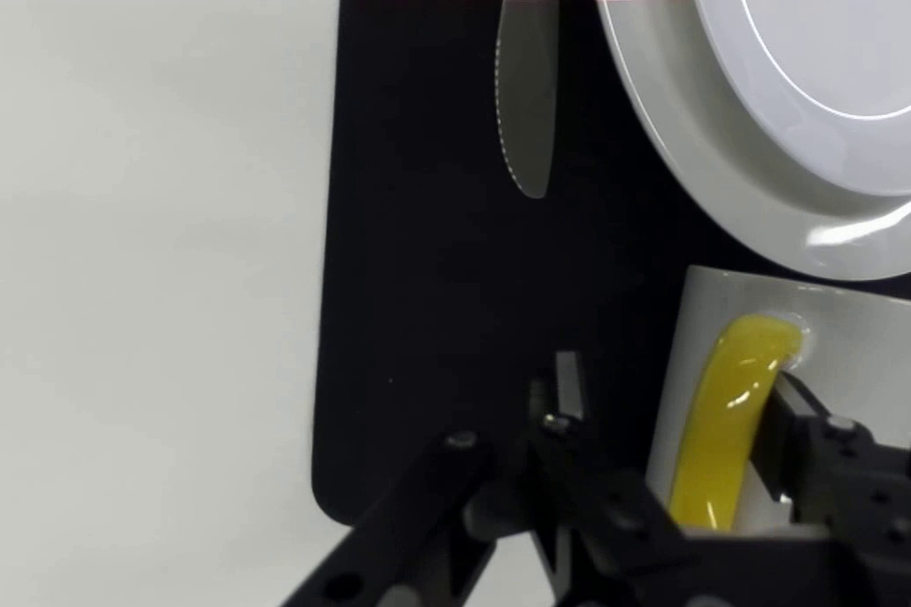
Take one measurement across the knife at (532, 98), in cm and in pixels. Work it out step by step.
True size ≈ 2.1 cm
Endpoints: (495, 97), (556, 99)
Size in the image = √((556 − 495)² + (99 − 97)²) = 61 px
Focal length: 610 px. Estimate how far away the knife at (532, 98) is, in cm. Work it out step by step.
Distance = focal length × true size ÷ size in the image = 610 × 2.1 ÷ 61 = 21.0 cm
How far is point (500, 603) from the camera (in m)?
0.231
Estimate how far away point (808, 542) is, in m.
0.089
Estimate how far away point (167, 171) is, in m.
0.167
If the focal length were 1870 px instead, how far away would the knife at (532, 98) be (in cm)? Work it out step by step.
Distance = focal length × true size ÷ size in the image = 1870 × 2.1 ÷ 61 = 64.4 cm
